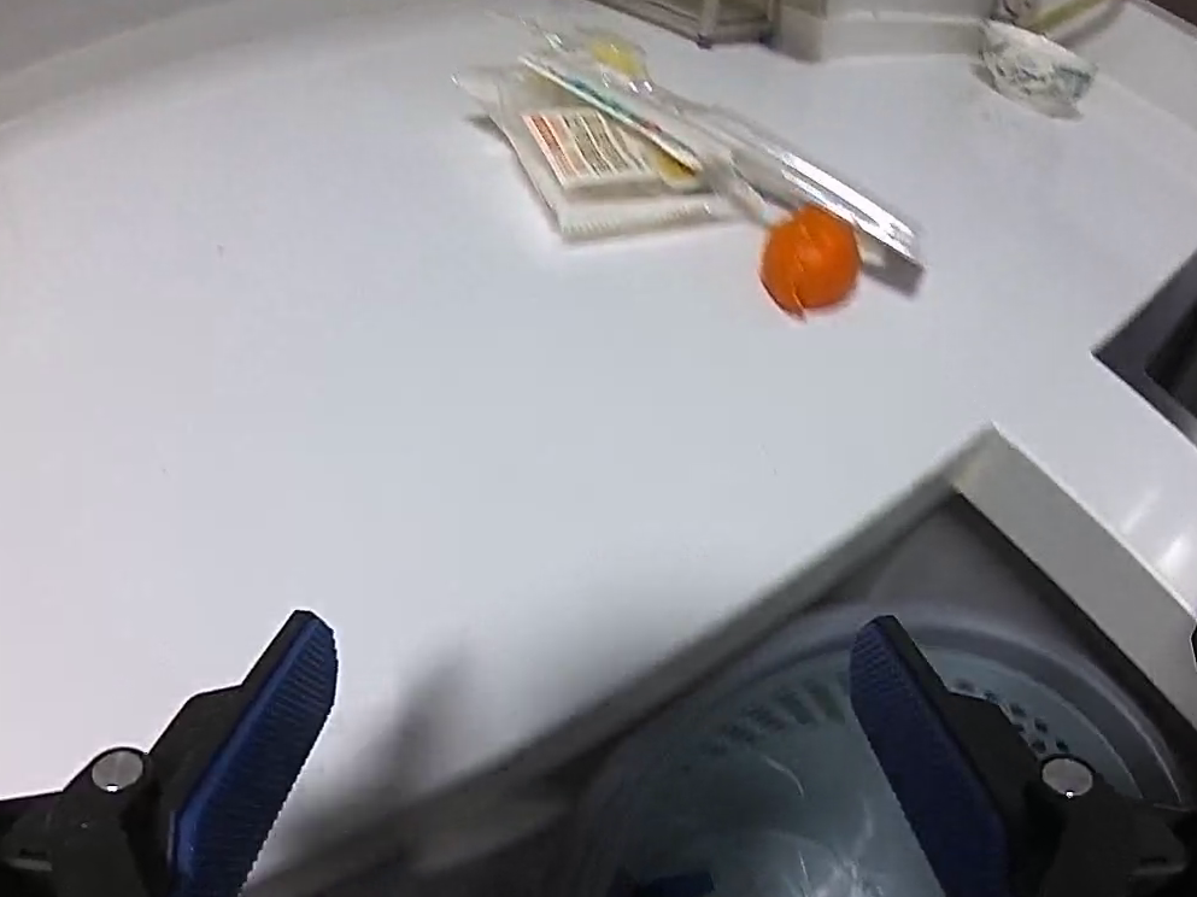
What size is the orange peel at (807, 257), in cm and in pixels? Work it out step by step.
Actual span ~ 4.1 cm
Edges: (786, 216), (835, 308)
Span in the image = sqrt((835 - 786)**2 + (308 - 216)**2) = 104 px
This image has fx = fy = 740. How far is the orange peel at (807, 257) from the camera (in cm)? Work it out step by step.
Depth = focal length * actual span / span in the image = 740 * 4.1 / 104 = 29.2 cm
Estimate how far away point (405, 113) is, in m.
0.391
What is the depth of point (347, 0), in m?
0.537
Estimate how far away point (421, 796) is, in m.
0.147
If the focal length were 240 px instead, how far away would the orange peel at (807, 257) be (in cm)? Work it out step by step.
Depth = focal length * actual span / span in the image = 240 * 4.1 / 104 = 9.5 cm
